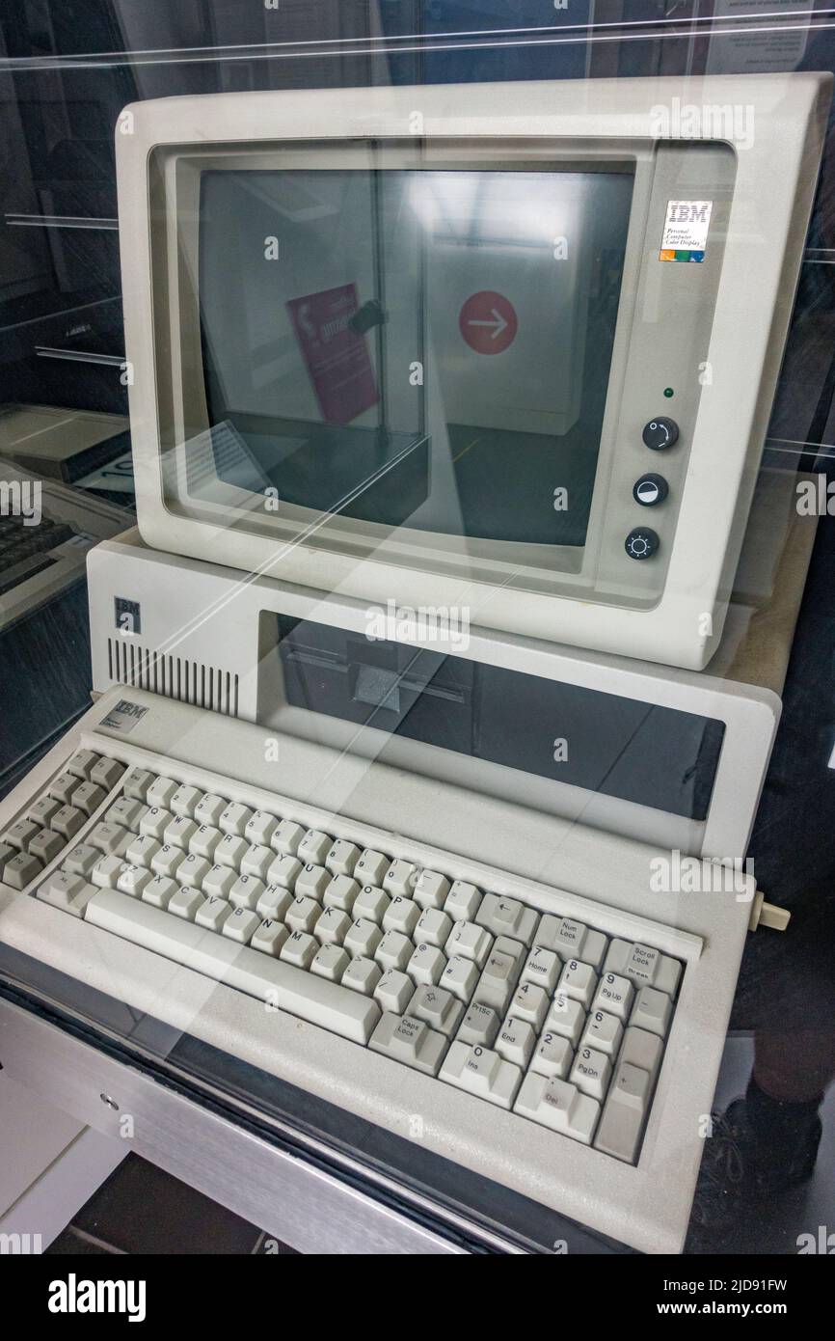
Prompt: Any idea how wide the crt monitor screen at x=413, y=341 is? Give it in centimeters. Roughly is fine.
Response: ~23 cm

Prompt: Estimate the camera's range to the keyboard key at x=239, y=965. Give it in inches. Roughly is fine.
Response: ~25 in

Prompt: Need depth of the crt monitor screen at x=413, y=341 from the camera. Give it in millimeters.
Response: ~669 mm

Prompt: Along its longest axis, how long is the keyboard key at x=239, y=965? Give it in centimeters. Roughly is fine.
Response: ~17 cm

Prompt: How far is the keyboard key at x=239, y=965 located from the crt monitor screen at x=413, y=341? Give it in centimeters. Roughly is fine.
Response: ~36 cm

